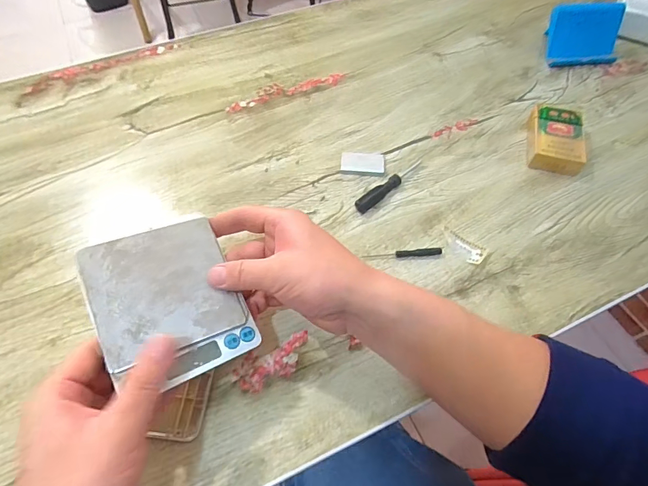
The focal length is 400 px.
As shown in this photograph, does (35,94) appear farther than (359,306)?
Yes

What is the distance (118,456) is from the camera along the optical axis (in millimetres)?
233

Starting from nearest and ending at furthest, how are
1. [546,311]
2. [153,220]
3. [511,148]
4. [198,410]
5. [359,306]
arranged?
[359,306], [198,410], [546,311], [153,220], [511,148]

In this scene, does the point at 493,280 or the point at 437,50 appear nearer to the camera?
the point at 493,280

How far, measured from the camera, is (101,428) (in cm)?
23.8

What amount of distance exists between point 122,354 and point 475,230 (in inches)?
13.76

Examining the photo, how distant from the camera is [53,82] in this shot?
0.546 m

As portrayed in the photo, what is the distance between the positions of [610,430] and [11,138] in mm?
663

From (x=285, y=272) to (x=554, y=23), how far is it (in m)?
0.552

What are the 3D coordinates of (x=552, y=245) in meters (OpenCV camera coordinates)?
(0.237, 0.003, 0.417)

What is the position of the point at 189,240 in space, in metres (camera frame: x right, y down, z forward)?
(-0.110, -0.002, 0.327)

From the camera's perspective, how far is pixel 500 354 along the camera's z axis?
27.5 cm

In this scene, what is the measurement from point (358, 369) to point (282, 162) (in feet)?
0.837

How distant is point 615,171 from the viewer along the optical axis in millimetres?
465

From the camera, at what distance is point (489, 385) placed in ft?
0.893

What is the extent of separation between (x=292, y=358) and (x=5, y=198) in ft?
1.230

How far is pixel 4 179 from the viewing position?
1.526 ft

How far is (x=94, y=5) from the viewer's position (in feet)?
6.320

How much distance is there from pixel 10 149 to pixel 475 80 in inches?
23.95

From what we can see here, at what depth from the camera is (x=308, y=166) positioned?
476mm

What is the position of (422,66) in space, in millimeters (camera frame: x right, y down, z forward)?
(140, -252, 574)

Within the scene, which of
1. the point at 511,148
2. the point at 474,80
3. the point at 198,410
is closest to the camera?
the point at 198,410

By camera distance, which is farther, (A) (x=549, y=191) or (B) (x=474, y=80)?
(B) (x=474, y=80)
